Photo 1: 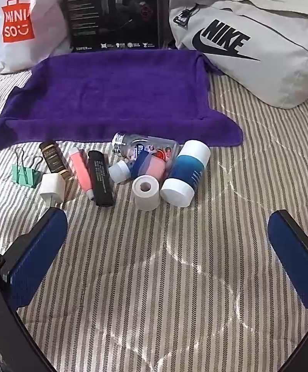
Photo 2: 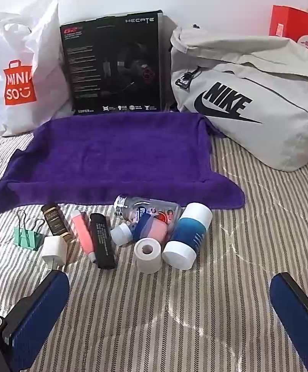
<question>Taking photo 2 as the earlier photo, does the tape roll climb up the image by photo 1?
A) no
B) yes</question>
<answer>B)</answer>
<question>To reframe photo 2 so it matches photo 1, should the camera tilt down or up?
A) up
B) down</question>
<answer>B)</answer>
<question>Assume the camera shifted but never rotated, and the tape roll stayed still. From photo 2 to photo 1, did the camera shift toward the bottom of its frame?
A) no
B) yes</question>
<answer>B)</answer>
